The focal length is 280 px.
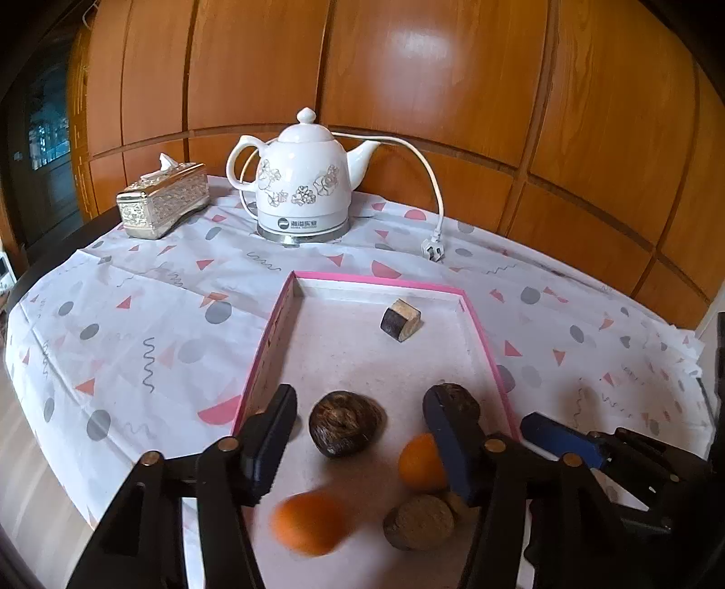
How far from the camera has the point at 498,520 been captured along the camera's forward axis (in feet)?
0.15

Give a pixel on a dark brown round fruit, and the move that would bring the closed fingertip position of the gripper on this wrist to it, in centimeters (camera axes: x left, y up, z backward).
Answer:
(346, 423), offset (0.7, -3.1, -3.1)

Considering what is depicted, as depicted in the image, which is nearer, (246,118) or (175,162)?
(175,162)

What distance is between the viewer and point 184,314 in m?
0.25

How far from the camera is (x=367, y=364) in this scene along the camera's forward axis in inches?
9.10

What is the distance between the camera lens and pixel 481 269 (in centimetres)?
38.9

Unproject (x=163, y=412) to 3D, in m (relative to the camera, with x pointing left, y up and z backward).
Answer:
(0.153, -0.075, -0.169)

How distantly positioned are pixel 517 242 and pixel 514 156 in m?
0.16

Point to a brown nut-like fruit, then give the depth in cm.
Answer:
[419, 521], 11.7 cm

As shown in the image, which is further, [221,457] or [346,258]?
[346,258]

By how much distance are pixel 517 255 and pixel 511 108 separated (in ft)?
0.88

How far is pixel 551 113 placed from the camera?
283 millimetres

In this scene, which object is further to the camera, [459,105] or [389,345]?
[459,105]

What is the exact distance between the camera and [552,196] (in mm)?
379

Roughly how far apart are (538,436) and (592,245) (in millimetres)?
489

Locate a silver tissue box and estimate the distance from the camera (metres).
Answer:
(163,206), 0.364 metres

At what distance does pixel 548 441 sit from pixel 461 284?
0.24 metres

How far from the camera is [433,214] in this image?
0.44 meters

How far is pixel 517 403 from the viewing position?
8.29 inches

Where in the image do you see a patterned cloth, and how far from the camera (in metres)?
[136, 317], 0.239 metres

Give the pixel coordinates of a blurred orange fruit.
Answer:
[308, 523]

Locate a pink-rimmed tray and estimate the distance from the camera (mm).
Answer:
[378,282], 284 mm

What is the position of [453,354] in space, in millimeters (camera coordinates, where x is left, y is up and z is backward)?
(-88, -36, -250)
